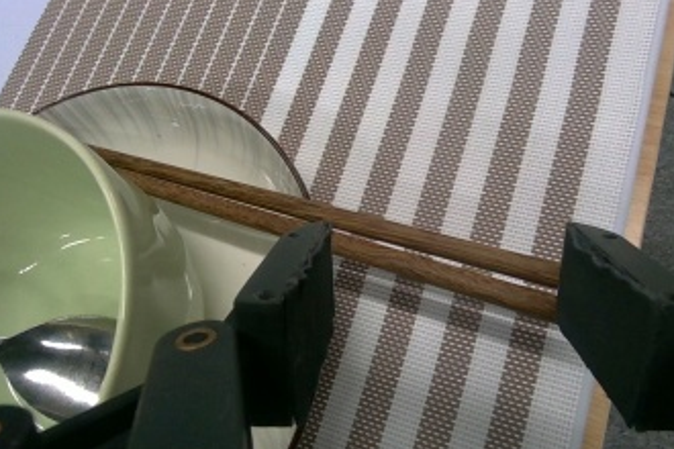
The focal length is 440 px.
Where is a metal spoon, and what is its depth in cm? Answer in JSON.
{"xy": [47, 362], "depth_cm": 13.9}
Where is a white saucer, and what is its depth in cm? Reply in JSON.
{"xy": [217, 139], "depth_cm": 17.6}
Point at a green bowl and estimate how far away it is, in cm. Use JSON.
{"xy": [47, 221], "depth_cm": 16.4}
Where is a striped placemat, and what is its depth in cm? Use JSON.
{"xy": [466, 78], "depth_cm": 18.3}
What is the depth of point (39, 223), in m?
0.16
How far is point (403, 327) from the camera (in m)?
0.16
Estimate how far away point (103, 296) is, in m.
0.17
